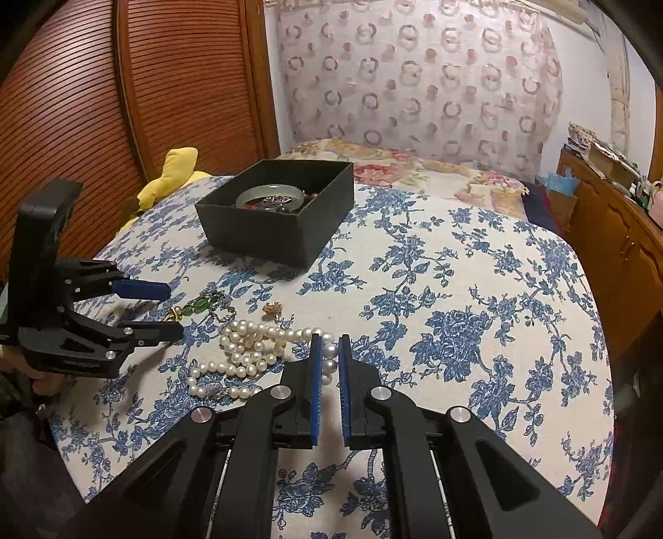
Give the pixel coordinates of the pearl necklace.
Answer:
(248, 353)

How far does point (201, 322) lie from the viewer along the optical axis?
0.193m

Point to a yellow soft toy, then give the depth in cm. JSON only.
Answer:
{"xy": [174, 174], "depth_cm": 59.5}

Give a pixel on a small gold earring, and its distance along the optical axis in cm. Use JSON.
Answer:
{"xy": [273, 309], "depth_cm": 19.1}

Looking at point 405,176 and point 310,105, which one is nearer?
point 405,176

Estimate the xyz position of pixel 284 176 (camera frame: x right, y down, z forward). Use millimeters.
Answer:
(-59, -133, 308)

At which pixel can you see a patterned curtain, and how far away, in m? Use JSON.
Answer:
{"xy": [414, 74], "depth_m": 1.374}

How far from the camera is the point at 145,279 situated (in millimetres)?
241

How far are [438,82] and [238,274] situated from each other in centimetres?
203.7

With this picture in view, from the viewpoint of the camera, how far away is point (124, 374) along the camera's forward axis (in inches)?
6.09

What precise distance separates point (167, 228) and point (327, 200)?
261 mm

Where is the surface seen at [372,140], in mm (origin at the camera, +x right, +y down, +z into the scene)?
(353, -1168, 1894)

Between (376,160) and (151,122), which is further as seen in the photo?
(376,160)

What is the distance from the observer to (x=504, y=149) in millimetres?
1443

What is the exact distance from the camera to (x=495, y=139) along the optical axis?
4.706 feet

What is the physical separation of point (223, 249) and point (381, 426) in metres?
0.244

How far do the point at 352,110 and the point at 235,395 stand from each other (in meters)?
2.204

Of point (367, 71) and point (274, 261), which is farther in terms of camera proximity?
point (367, 71)

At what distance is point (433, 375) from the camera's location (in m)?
0.147

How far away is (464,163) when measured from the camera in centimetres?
170.4

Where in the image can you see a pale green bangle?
(269, 192)

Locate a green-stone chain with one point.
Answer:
(203,304)

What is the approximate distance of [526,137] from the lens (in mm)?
1277
